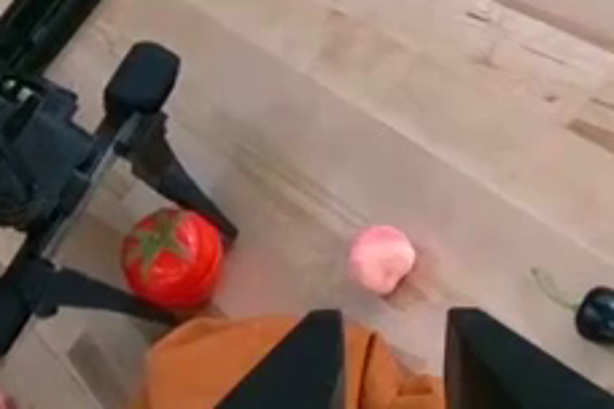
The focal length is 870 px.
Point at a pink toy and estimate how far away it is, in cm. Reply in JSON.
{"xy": [386, 256], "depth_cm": 41.7}
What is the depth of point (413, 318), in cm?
41.5
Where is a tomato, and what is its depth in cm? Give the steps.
Location: (171, 256)
Opposite edges: (122, 249), (220, 265)
Apparent size = √((220 − 122)² + (265 − 249)²) = 99 px
Actual size ≈ 5.5 cm
Depth = focal length × actual size / apparent size = 870 × 5.5 / 99 = 48.3 cm
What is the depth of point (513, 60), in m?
0.45
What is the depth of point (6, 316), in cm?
41.4
